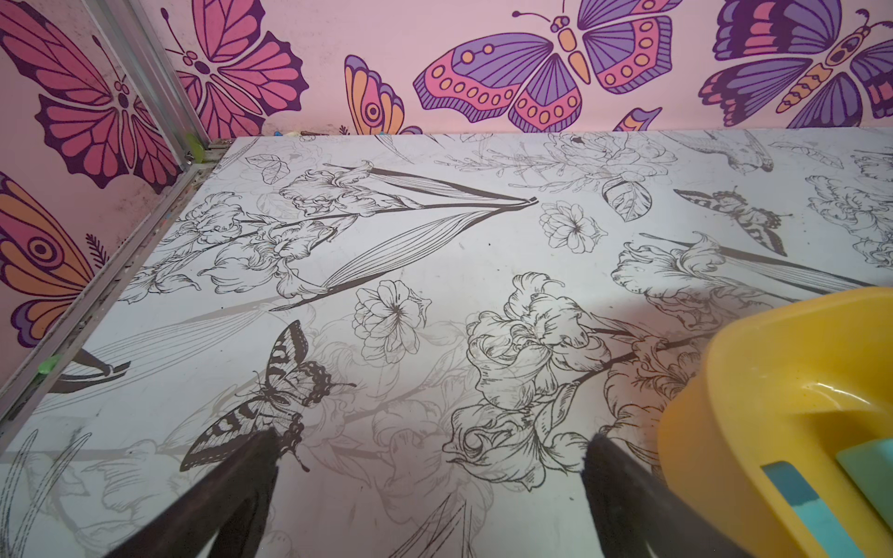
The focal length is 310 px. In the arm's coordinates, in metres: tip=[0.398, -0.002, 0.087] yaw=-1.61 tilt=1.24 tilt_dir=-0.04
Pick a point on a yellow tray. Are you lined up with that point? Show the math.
Yellow tray: at (789, 396)
Going straight down, the gripper lands at: (439, 507)
Gap right in the picture ≈ 0.203 m
Gap up in the picture ≈ 0.047 m
Picture right, in the arm's axes = (cos(yaw), sin(yaw)) = (cos(-1.61), sin(-1.61)) = (-0.039, -0.999)
Picture up, in the arm's axes = (-sin(yaw), cos(yaw)) = (0.999, -0.039)
Move = gap right × picture right + gap up × picture up = 0.203 × (-0.039, -0.999) + 0.047 × (0.999, -0.039) = (0.039, -0.205) m
Target = tip + move = (0.398, -0.002) + (0.039, -0.205) = (0.437, -0.207) m
Distance to move = √(0.039² + (-0.205)²) = 0.209 m
Lined up (within 0.02 m)? 0.209 ≥ 0.02, so no
